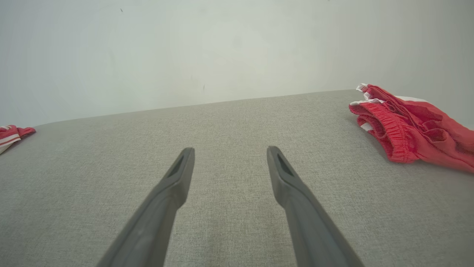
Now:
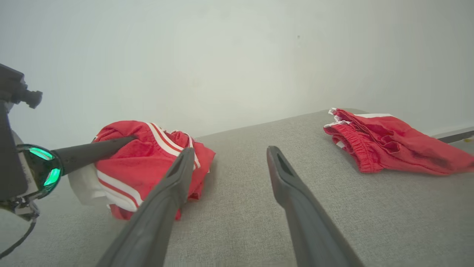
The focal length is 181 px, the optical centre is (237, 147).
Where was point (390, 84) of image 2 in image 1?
[420, 71]
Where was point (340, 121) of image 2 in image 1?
[370, 99]
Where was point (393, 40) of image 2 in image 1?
[434, 21]
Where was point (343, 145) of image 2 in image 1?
[369, 128]
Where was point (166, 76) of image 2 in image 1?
[172, 30]
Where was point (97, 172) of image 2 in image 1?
moved
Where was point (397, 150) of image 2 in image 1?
[442, 139]
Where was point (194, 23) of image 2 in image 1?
out of view
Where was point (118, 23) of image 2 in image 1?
out of view
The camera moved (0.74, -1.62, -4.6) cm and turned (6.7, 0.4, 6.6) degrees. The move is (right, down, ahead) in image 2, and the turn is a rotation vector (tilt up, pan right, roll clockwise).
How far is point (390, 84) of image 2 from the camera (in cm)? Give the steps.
Same point in image 1: (420, 71)
Lens distortion: too large to triangulate
Depth ≈ 63.4 cm
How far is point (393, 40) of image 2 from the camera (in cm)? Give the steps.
Same point in image 1: (434, 21)
Lens distortion: too large to triangulate
Depth ≈ 57.4 cm
